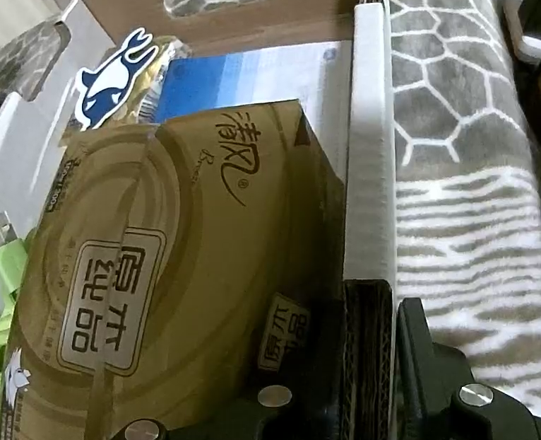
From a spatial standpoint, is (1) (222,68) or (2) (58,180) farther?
(1) (222,68)

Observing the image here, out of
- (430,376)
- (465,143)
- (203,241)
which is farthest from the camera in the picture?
(465,143)

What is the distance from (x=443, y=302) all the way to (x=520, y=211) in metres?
0.044

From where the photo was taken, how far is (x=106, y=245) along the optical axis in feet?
0.367

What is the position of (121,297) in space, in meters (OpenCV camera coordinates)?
(-0.038, 0.019, 0.102)

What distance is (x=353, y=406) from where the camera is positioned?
0.082 metres

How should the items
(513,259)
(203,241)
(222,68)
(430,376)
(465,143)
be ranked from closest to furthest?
(430,376) → (203,241) → (513,259) → (465,143) → (222,68)

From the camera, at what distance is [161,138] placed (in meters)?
0.119

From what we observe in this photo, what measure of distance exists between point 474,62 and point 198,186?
143mm

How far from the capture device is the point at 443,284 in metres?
0.136

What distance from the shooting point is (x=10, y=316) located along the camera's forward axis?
0.451 ft

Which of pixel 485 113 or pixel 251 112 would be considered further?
pixel 485 113

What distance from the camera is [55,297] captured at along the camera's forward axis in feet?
0.376

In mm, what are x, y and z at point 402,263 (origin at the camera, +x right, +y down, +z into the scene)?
(46, 15, 145)

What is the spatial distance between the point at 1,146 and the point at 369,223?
0.176 metres

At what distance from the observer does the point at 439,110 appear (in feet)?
0.553

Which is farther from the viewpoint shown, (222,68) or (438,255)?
(222,68)

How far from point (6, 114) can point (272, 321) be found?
0.170 m

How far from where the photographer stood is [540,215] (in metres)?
0.134

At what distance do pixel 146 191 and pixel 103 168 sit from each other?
0.026 m

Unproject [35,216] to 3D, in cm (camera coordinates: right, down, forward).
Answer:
(-11.7, 0.0, 19.1)

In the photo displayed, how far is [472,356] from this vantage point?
0.121 m

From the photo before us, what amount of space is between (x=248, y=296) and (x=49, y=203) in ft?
0.274
